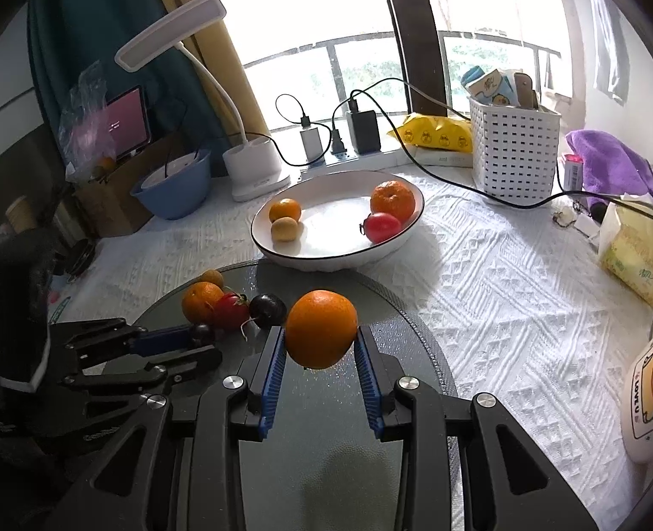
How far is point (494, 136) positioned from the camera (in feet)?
0.66

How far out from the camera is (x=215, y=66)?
0.31 metres

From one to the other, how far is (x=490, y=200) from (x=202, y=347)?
0.32 meters

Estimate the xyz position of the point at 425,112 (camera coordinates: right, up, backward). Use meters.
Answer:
(0.176, 0.268, -0.380)

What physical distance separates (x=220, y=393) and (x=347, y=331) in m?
0.06

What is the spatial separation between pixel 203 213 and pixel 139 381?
1.130ft

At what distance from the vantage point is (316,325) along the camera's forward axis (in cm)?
10.7

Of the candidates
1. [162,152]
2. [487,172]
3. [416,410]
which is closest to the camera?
[416,410]

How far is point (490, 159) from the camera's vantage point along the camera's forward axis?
0.728 ft

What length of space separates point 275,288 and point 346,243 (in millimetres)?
78

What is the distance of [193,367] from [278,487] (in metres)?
0.09

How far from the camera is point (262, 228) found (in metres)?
0.27

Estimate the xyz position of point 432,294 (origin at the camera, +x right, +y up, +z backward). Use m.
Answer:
(0.081, -0.022, -0.189)

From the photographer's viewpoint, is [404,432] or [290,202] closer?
[404,432]

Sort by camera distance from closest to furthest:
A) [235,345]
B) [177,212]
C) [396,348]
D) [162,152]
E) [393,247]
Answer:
[396,348] → [235,345] → [393,247] → [177,212] → [162,152]

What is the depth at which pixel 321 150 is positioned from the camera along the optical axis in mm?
370

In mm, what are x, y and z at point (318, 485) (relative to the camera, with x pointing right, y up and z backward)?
(-3, -118, -104)

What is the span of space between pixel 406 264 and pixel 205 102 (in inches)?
17.83

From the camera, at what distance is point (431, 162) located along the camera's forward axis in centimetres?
34.7

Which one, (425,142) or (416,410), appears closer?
(416,410)

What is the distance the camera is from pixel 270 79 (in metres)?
1.56

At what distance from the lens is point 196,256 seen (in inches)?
11.88

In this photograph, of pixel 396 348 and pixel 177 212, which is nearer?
pixel 396 348
